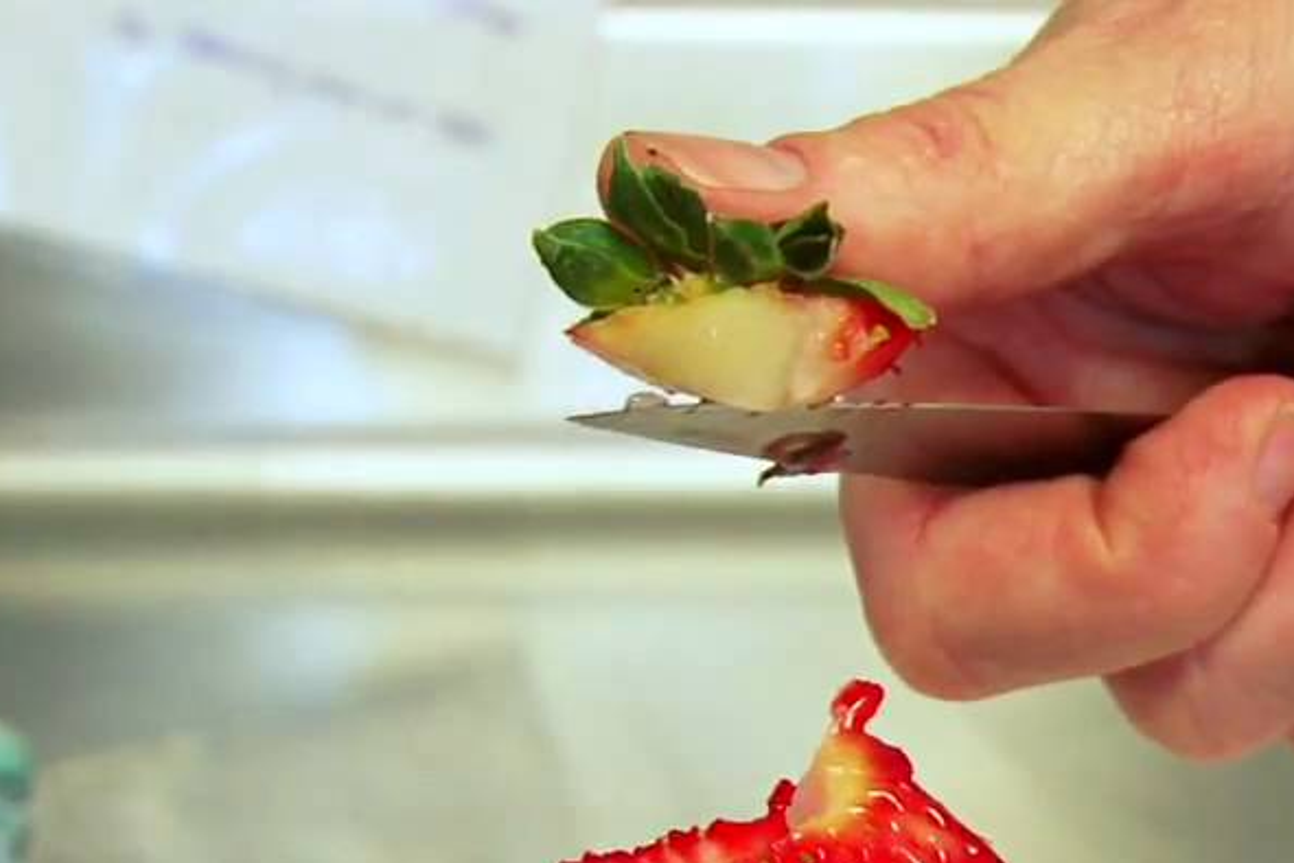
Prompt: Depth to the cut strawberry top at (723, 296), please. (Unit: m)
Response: 0.480

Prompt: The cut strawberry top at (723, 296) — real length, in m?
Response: 0.041

